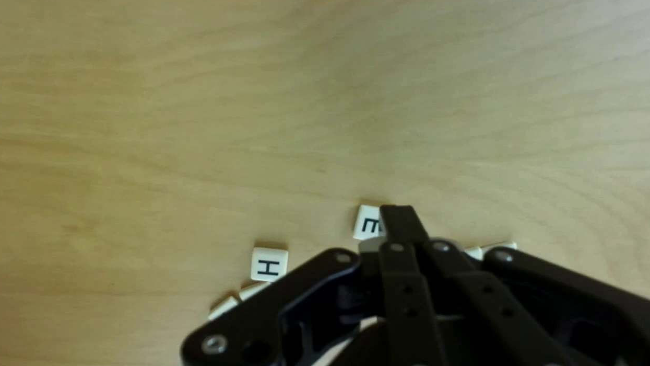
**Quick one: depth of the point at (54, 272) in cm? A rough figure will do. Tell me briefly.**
Measured from the camera, the point at (54, 272) is 21cm away.

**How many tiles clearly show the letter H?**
One

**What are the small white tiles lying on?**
The small white tiles are lying on a light wooden surface.

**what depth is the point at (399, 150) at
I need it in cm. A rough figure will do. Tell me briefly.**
In this image, the depth of the point at (399, 150) is roughly 19cm.

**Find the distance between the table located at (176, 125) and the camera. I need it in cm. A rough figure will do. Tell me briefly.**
The distance between the lens and the table located at (176, 125) is 18cm.

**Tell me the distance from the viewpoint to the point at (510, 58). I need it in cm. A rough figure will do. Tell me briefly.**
Along the camera's viewing axis, the point at (510, 58) is 17cm out.

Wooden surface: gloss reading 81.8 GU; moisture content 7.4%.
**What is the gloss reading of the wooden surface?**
The gloss reading of the wooden surface is 81.8 GU.

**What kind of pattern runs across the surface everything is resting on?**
Wood grain

